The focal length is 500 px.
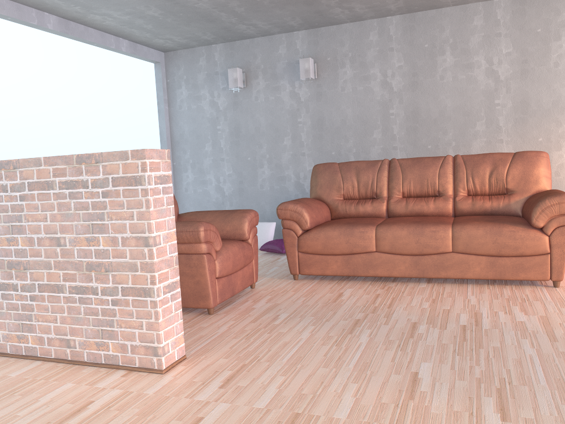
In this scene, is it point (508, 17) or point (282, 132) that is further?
point (282, 132)

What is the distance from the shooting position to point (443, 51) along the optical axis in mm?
5189

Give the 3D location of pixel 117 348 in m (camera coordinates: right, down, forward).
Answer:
(-0.80, 0.67, 2.45)

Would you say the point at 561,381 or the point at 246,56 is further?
the point at 246,56

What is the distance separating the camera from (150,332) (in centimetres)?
237

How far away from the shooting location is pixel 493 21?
500 cm

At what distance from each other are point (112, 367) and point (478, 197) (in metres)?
3.16

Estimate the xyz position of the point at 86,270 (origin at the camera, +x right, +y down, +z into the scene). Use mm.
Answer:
(-967, 287, 2466)

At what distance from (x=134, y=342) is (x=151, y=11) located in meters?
3.46

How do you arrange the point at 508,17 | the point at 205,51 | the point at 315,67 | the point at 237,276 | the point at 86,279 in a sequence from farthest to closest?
the point at 205,51 > the point at 315,67 > the point at 508,17 > the point at 237,276 > the point at 86,279

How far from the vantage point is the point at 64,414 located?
2.01m

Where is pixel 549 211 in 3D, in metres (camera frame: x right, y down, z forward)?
(1.82, 0.00, 3.43)

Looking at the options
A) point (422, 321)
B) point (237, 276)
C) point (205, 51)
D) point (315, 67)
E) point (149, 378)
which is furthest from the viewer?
point (205, 51)

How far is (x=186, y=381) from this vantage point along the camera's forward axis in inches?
89.0

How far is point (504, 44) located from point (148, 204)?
166 inches

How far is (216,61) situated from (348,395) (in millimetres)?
4926

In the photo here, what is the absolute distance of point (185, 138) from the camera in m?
6.36

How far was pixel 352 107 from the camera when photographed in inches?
219

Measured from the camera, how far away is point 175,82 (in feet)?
20.8

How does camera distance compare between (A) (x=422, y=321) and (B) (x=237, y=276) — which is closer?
(A) (x=422, y=321)

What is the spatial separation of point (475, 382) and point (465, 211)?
7.61 ft

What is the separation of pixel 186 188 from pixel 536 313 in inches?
177

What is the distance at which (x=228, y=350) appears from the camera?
262 centimetres
